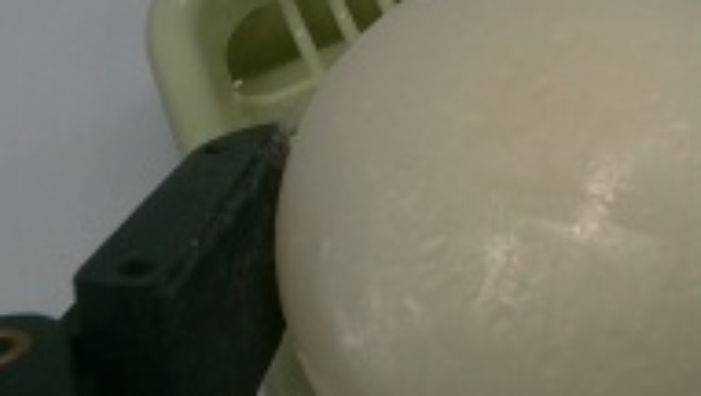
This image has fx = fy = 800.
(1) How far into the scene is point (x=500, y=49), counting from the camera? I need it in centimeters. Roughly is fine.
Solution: It's roughly 8 centimeters from the lens.
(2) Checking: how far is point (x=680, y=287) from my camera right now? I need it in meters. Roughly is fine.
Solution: Estimated at 0.07 meters.
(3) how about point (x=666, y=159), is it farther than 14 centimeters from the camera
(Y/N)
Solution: N.
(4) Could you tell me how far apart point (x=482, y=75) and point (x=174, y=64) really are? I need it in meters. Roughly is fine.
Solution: roughly 0.07 meters
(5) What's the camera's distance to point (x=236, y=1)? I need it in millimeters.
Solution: Looks like 148 millimeters.
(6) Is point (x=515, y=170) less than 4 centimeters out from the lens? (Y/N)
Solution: N.
